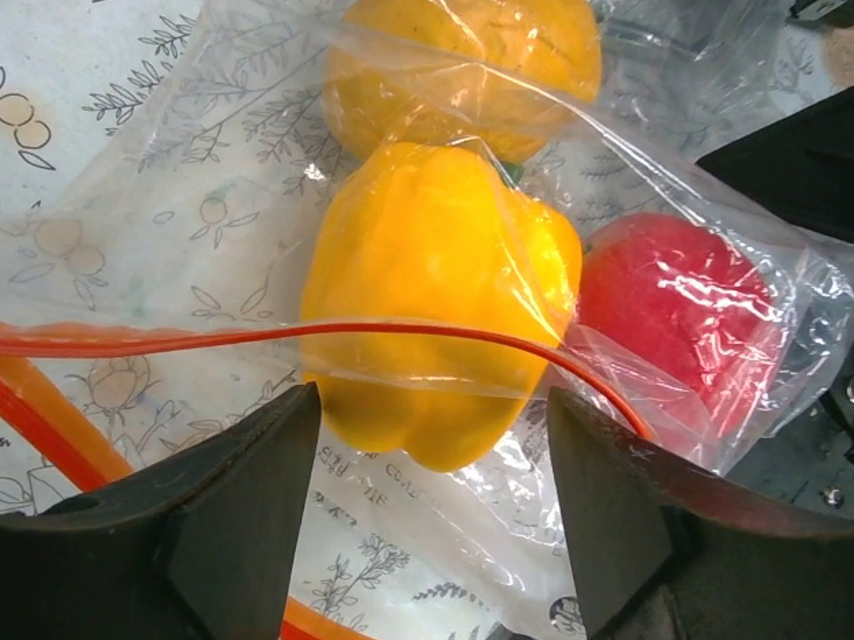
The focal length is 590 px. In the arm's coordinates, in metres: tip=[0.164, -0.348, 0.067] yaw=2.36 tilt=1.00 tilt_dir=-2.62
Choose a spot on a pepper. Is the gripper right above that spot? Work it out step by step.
Pepper: pixel (446, 251)
Spot straight below the gripper: (428, 400)
Gap right in the image ≈ 0.000 m
Gap up in the image ≈ 0.037 m
Image right, in the arm's axes = (cos(yaw), sin(yaw)) = (cos(2.36), sin(2.36)) = (-0.710, 0.704)
Image up, in the arm's axes = (-sin(yaw), cos(yaw)) = (-0.704, -0.710)
Move = gap right × image right + gap up × image up = 0.000 × (-0.710, 0.704) + 0.037 × (-0.704, -0.710) = (-0.026, -0.026) m
Goal = tip + move = (0.164, -0.348) + (-0.026, -0.026) = (0.138, -0.374) m
Length of the move = √((-0.026)² + (-0.026)²) = 0.037 m
Lined up (within 0.02 m)? 0.037 ≥ 0.02, so no
